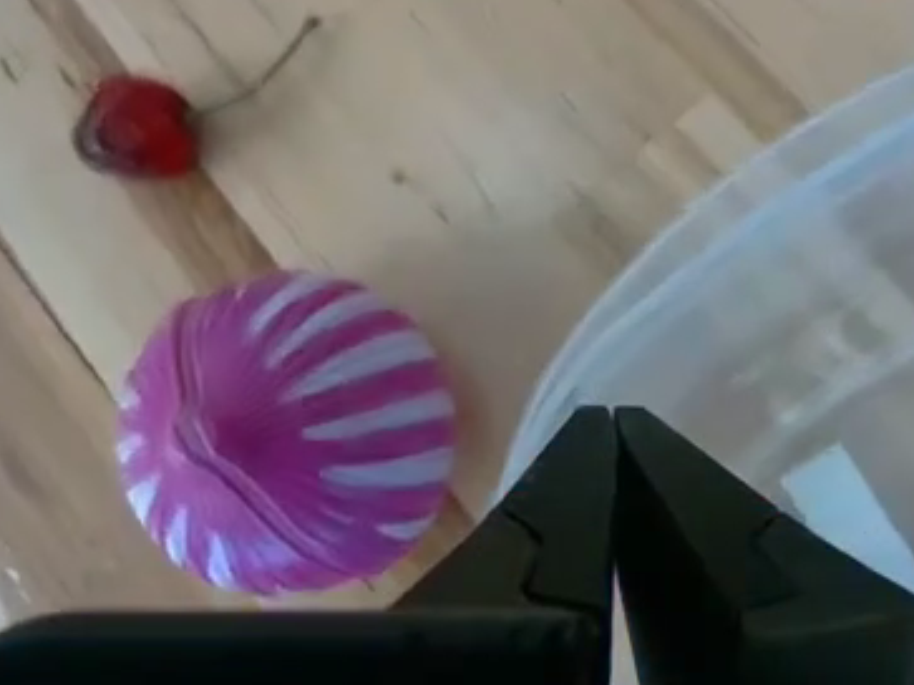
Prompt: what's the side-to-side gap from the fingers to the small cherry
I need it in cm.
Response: left: 9.1 cm

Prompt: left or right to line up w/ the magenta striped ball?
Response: left

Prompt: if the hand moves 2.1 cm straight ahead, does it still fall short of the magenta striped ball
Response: no

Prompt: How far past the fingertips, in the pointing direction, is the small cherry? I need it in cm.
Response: 6.3 cm

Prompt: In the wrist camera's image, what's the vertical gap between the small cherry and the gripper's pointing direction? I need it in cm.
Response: up: 3.4 cm

